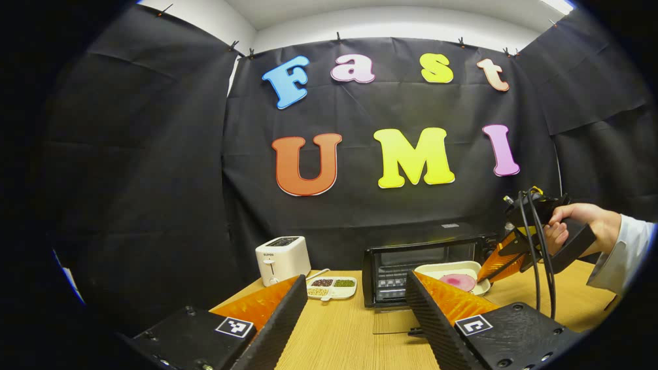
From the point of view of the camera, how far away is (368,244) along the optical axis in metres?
0.77

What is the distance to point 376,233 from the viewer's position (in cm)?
76.8

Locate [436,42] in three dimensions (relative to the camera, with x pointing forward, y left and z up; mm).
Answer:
(831, -591, 973)

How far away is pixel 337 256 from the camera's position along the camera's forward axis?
30.96 inches

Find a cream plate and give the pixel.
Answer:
(448, 270)

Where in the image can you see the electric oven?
[392,276]

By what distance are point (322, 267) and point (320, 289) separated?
0.27m

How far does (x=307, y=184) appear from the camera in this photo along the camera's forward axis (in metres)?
0.84

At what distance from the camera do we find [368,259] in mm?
400

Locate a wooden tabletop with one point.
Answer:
(346, 353)

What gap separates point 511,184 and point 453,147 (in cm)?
33.8

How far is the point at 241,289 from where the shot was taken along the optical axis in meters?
0.79

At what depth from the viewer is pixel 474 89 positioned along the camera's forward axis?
75.2 cm

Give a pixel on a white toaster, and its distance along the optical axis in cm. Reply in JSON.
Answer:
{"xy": [282, 259], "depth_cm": 54.4}

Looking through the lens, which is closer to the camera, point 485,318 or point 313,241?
point 485,318

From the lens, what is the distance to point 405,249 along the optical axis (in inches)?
15.30

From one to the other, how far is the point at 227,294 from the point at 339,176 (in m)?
0.78

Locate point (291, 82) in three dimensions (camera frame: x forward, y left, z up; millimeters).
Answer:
(928, 206, 586)

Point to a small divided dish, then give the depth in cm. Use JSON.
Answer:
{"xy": [331, 287], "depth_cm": 52.6}

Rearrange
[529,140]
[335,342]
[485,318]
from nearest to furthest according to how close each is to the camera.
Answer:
[485,318], [335,342], [529,140]

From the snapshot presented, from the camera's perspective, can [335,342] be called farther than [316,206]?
No

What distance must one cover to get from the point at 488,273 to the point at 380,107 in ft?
2.73
